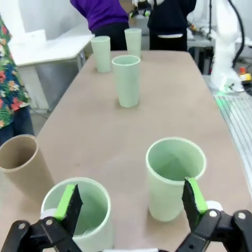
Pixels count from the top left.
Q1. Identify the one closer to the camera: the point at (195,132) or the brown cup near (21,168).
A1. the brown cup near (21,168)

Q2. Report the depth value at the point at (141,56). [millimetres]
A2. 1033 mm

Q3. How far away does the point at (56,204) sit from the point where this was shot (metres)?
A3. 0.23 m

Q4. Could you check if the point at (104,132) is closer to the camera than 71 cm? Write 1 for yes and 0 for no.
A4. 1

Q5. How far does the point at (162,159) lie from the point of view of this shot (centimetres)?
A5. 31 cm

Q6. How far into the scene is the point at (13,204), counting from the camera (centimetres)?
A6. 37 cm

